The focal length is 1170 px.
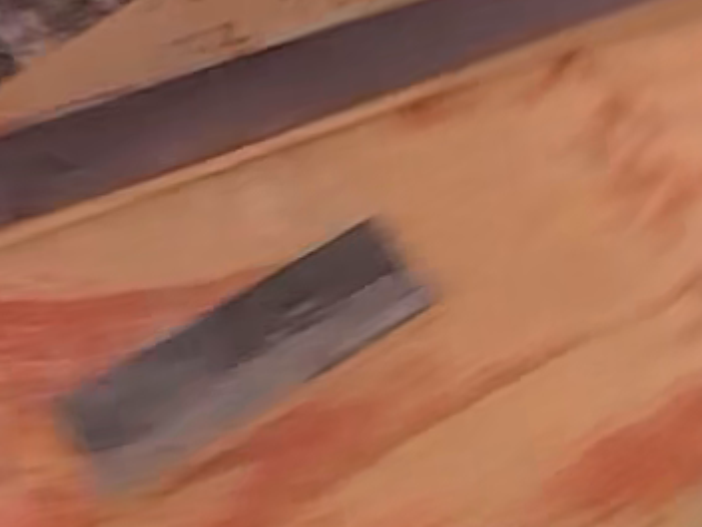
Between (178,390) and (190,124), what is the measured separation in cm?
16.9

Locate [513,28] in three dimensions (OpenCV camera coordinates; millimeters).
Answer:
(95, -137, 683)

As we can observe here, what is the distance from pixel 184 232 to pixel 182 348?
7.1 cm

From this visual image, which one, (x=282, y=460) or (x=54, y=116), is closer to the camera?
(x=282, y=460)

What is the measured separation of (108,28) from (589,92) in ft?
0.906

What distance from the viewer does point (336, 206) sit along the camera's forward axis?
62.4 cm

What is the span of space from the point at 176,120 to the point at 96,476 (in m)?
0.206

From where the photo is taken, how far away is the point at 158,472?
541 millimetres

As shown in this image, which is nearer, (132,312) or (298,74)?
(132,312)

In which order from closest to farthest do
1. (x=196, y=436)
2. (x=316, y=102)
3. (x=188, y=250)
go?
(x=196, y=436)
(x=188, y=250)
(x=316, y=102)

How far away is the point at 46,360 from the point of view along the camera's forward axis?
22.87 inches

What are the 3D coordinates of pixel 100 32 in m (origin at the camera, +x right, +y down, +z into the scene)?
(-0.143, -0.132, 0.673)

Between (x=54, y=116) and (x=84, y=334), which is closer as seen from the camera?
(x=84, y=334)

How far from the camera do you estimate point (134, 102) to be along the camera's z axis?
656 millimetres

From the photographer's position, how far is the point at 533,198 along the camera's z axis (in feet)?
2.086

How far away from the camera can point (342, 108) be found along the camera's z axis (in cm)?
66.3

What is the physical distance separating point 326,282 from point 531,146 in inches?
5.91

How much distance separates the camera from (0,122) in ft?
2.125

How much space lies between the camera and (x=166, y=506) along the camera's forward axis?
0.545 metres

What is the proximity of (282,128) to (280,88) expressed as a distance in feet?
0.098

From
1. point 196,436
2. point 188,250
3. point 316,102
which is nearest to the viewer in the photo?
point 196,436

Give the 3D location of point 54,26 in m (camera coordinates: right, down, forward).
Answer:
(-0.168, -0.134, 0.669)

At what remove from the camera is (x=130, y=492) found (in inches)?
21.63
